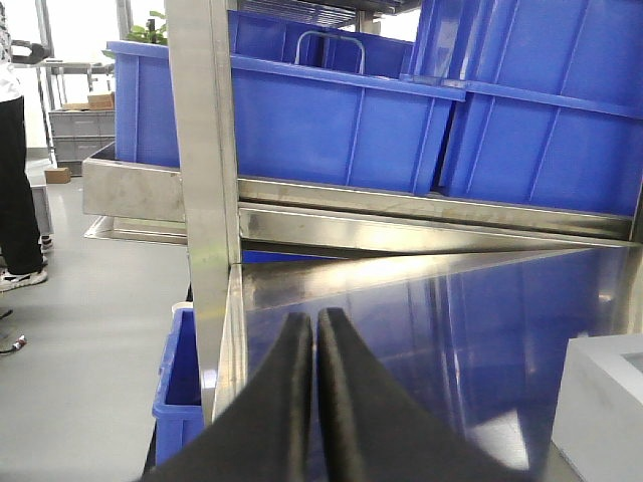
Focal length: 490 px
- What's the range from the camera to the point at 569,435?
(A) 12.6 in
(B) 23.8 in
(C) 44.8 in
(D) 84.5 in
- A
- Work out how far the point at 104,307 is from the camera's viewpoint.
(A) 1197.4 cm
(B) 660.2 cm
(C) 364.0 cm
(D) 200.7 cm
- D
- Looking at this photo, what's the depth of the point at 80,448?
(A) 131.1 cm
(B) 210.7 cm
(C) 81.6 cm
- A
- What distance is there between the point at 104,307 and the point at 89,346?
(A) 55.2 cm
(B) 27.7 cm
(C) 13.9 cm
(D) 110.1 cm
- B
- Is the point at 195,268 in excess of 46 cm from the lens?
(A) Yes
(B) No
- A
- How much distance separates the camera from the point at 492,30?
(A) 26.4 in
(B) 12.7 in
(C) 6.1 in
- A
